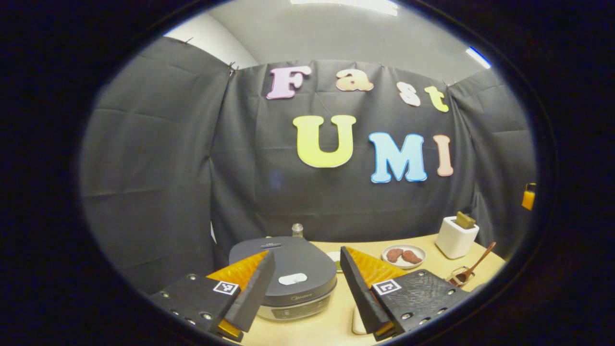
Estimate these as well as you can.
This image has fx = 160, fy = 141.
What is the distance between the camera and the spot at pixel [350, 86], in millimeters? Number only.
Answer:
863
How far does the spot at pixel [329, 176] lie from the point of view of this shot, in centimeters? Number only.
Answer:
81.9
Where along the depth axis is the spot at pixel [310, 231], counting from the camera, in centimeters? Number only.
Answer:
84.1
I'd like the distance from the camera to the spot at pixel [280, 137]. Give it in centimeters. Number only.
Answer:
87.1
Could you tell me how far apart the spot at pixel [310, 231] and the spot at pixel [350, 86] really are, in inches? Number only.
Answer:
43.2
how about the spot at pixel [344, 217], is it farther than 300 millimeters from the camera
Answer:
yes
